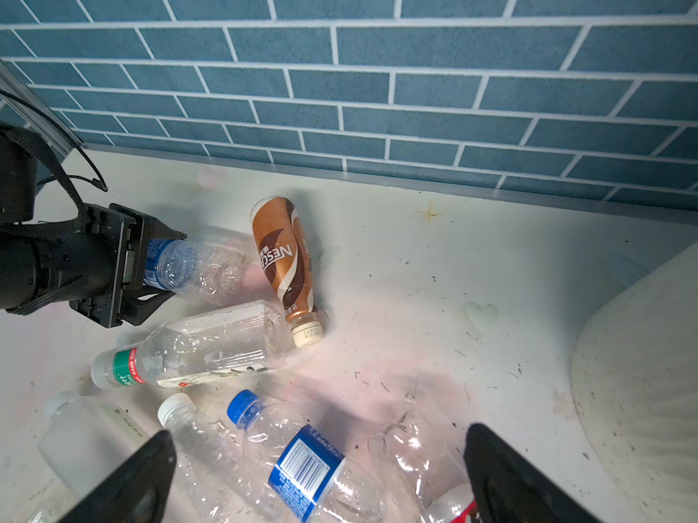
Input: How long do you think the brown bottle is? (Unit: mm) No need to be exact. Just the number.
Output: 165
